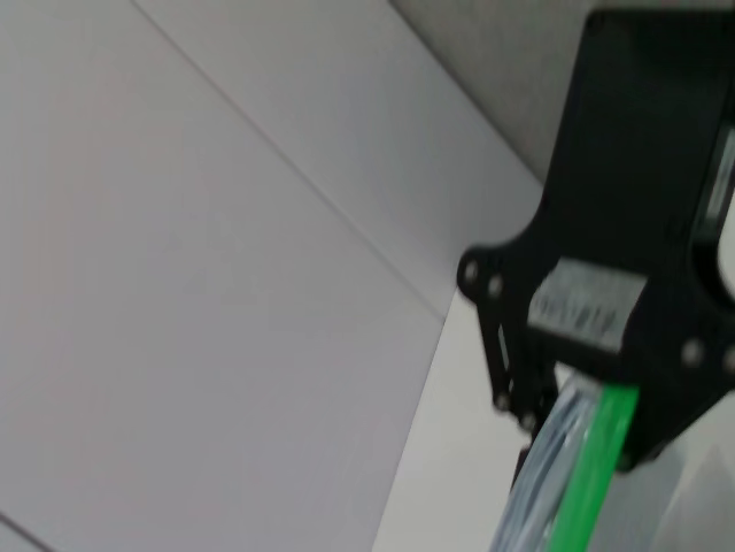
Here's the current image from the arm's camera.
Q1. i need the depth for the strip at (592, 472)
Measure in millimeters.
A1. 131 millimeters.

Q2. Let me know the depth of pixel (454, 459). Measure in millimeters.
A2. 516 millimeters.

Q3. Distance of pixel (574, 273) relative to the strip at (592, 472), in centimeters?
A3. 4.1 centimeters.

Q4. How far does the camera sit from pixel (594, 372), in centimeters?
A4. 14.6 centimeters.

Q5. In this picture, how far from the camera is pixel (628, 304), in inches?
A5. 5.5 inches.

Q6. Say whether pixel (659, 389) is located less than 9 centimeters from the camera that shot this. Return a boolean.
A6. False

